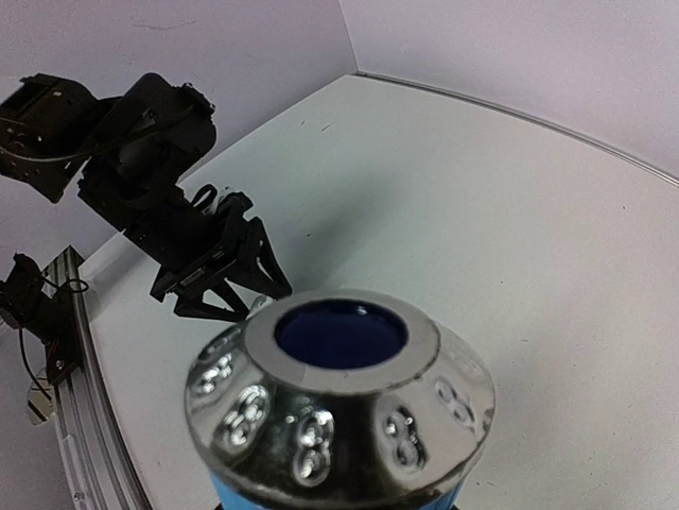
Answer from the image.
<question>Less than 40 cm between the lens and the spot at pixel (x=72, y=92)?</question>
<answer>yes</answer>
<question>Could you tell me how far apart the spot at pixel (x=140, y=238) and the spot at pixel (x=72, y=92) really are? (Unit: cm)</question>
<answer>around 13.0 cm</answer>
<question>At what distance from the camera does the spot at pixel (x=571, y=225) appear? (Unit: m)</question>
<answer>around 0.352 m</answer>
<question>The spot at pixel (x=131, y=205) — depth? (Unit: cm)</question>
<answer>around 24.2 cm</answer>
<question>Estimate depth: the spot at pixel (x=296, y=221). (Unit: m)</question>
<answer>around 0.482 m</answer>
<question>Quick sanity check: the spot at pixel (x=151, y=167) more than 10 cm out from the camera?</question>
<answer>yes</answer>
